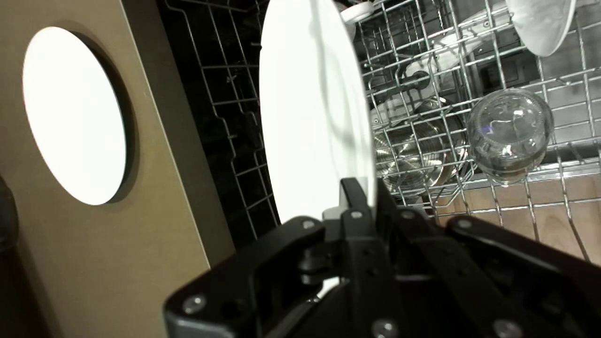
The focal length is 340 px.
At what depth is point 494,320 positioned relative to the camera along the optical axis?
0.071m

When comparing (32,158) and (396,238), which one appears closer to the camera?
(396,238)

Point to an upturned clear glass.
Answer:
[511,134]

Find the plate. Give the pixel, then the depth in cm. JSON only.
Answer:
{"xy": [309, 107], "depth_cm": 22.0}

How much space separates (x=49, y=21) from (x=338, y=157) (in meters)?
0.402

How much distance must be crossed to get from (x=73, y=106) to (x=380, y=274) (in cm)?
41.7

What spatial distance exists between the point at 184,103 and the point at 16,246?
1.820 feet

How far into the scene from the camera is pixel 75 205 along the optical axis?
479mm

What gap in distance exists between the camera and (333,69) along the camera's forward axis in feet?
0.601

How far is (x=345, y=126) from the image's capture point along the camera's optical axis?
0.188 meters

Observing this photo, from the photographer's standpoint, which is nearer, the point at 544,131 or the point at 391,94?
the point at 544,131

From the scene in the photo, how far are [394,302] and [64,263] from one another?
636 millimetres

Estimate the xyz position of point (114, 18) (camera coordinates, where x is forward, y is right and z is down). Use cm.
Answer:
(33.3, -18.2, -14.7)

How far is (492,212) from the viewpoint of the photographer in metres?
0.537

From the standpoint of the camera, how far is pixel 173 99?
35.1 cm

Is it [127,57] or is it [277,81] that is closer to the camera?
[277,81]

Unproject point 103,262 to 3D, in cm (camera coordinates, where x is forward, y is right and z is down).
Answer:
(47.9, -27.7, 12.9)

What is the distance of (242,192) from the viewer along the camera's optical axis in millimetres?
539

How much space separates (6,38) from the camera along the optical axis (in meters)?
0.460
